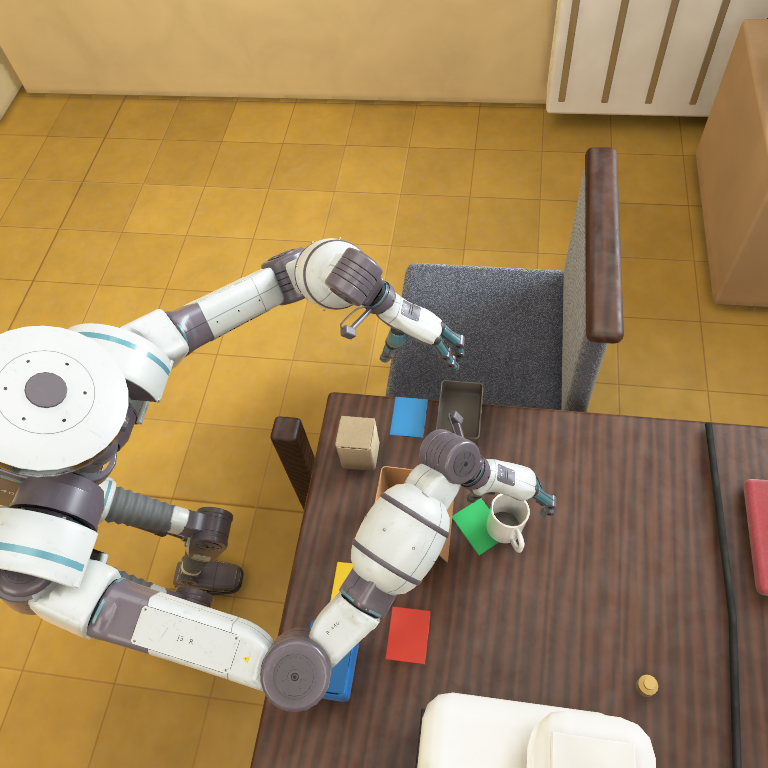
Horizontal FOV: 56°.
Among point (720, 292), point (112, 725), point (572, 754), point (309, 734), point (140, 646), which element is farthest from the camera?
point (720, 292)

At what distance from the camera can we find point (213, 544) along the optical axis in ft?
6.15

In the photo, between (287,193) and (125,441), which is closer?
(125,441)

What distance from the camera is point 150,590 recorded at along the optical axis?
1.25m

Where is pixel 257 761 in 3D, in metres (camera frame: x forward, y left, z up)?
(1.367, 0.239, -0.712)

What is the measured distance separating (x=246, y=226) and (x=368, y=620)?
2.29m

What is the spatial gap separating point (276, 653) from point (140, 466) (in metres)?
1.55

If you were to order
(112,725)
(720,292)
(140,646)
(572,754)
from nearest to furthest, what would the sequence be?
1. (572,754)
2. (140,646)
3. (112,725)
4. (720,292)

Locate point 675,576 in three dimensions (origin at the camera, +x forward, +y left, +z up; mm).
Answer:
(1484, -597, -394)

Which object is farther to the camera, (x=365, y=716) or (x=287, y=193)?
(x=287, y=193)

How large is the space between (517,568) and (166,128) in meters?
2.92

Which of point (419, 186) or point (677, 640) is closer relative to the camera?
point (677, 640)

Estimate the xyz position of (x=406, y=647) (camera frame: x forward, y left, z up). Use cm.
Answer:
(144.9, -4.5, -52.7)

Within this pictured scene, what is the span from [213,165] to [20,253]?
934 millimetres

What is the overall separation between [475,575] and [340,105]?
106.00 inches

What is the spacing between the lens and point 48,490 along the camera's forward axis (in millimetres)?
1234

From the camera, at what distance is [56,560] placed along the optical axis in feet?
3.79

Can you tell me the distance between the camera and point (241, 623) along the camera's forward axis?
122.6 centimetres

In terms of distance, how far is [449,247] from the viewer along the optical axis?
9.786 ft

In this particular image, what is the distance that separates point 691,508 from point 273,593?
130.4 centimetres

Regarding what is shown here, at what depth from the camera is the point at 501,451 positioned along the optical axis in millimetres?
1664

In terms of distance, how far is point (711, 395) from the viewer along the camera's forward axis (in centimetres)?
252.5

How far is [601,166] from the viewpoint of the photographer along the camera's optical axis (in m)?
1.80
